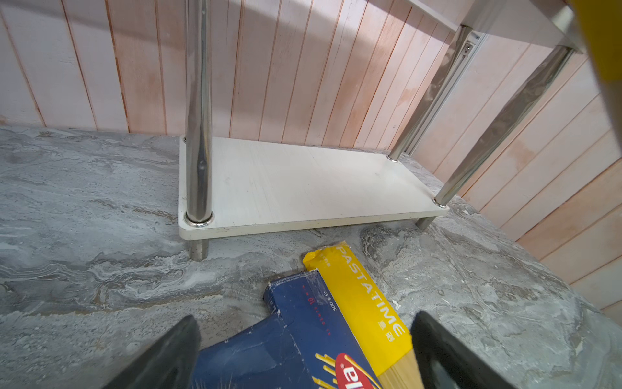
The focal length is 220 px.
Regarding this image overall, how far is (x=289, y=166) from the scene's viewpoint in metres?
0.382

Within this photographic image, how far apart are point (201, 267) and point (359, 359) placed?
204 millimetres

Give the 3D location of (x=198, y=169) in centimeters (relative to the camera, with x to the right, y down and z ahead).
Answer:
(-9.7, -2.7, 19.9)

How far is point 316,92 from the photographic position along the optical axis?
588mm

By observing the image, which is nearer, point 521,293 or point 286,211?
point 286,211

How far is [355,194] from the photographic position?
15.07 inches

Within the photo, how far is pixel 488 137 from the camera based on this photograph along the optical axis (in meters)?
0.376

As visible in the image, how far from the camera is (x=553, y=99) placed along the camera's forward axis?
22.59 inches

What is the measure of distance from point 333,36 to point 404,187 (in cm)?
37.6

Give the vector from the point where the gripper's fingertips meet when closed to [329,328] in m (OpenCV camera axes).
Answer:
(0.026, 0.073, 0.133)

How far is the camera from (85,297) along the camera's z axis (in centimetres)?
21.5

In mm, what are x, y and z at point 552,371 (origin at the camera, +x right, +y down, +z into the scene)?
(372, 237, 324)

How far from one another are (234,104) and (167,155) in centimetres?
19.3

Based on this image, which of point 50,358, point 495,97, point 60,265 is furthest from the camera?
point 495,97

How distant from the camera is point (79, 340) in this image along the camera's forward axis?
191 mm

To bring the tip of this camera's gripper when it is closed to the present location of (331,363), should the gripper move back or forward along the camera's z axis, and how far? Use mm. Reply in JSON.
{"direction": "forward", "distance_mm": 111}

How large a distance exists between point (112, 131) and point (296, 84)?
16.19 inches

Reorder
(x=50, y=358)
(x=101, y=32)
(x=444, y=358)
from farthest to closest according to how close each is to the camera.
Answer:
(x=101, y=32), (x=50, y=358), (x=444, y=358)

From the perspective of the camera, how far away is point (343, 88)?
0.616 meters

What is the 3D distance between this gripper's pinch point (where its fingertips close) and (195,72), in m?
0.166

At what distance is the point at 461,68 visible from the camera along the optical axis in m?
0.724

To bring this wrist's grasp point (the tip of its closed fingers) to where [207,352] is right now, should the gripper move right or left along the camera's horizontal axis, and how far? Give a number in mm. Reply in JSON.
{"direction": "left", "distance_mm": 69}

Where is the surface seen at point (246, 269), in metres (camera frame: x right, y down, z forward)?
(-0.078, 0.085, 0.289)

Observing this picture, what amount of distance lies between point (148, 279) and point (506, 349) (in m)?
0.503

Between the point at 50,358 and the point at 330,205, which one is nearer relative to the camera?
the point at 50,358

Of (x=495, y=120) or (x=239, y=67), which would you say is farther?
(x=239, y=67)

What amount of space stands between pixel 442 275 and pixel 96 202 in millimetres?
560
